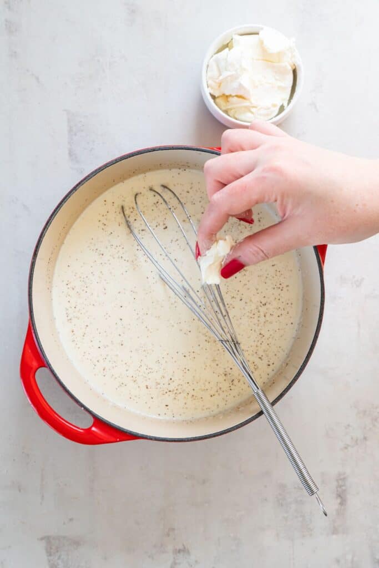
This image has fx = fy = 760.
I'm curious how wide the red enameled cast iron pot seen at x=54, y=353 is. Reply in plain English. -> 27.5 centimetres, roughly.
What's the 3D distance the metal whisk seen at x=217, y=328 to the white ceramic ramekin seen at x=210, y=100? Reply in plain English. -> approx 21.0 centimetres
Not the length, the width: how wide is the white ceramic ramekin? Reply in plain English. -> I'd put it at 9.5 centimetres.
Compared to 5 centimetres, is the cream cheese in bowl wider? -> Yes.
